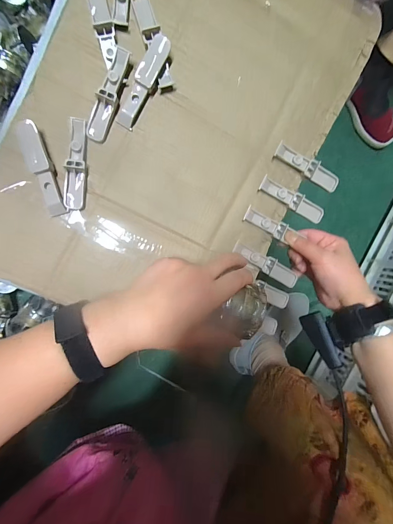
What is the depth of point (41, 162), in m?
0.284
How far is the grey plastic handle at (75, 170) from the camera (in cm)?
30.0
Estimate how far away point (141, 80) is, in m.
0.289
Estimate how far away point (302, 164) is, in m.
0.329
